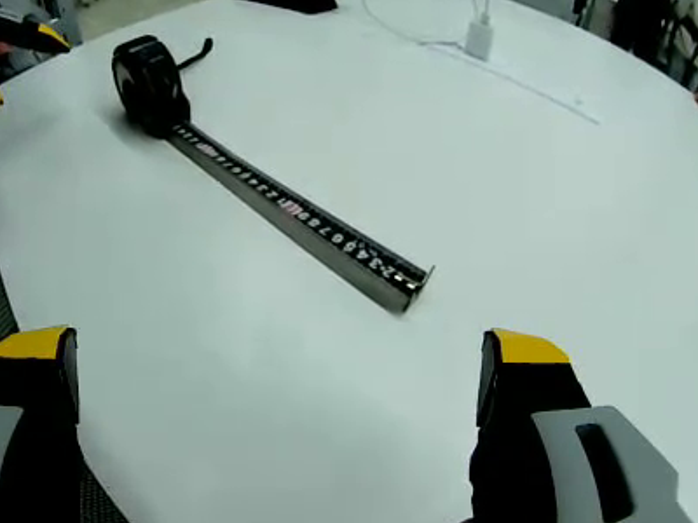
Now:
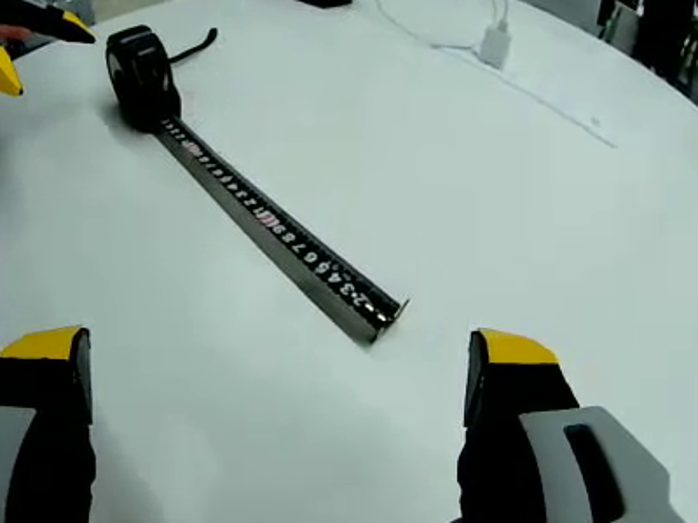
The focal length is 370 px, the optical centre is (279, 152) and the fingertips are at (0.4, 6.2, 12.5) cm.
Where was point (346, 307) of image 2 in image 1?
[377, 279]
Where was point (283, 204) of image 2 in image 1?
[303, 194]
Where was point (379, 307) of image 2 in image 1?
[408, 276]
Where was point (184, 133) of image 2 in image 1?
[197, 136]
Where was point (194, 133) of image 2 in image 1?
[207, 136]
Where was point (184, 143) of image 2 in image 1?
[198, 146]
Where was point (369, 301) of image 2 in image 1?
[397, 272]
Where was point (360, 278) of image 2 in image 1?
[386, 252]
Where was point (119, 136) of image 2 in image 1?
[129, 143]
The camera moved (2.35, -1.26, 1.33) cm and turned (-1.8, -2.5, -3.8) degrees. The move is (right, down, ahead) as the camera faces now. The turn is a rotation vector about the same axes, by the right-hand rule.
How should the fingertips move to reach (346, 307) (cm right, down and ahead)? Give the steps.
Same point in image 1: (377, 279)
Lens distortion: small
Corrected for the turn = (377, 279) rotated by (1.8, 2.5, 3.8) degrees = (385, 274)
Disparity in x = 385 − 346 = 39 px
Pixels from centre = 385 − 279 = 106 px
Depth = (focal length × move right − pixels from centre × move ahead) / disparity = (370 × 2.35 − 106 × 1.33) / 39 = (869.5 − 140.98) / 39 = 728.52 / 39 = 18.7 cm
Right of the camera ≈ 3.6 cm
Down from the camera ≈ 8.5 cm
Offset = (right, down, depth) − fingertips = (3.6, 8.5, 18.7) − (0.4, 6.2, 12.5) = (3.2, 2.3, 6.2) cm
Would the fingertips close on that exact spot? no
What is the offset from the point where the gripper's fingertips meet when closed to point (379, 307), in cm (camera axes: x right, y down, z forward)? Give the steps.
Same point in image 1: (408, 276)
Lens distortion: significant, but it mostly cancels in the depth
Corrected for the turn = (408, 276) rotated by (1.8, 2.5, 3.8) degrees = (417, 274)
Disparity in x = 417 − 379 = 38 px
Pixels from centre = 417 − 279 = 138 px
Depth = (focal length × move right − pixels from centre × move ahead) / disparity = (370 × 2.35 − 138 × 1.33) / 38 = (869.5 − 183.54) / 38 = 685.96 / 38 = 18.1 cm
Right of the camera ≈ 5.4 cm
Down from the camera ≈ 8.3 cm
Offset = (right, down, depth) − fingertips = (5.4, 8.3, 18.1) − (0.4, 6.2, 12.5) = (5.0, 2.1, 5.6) cm
Would the fingertips close on that exact spot? no
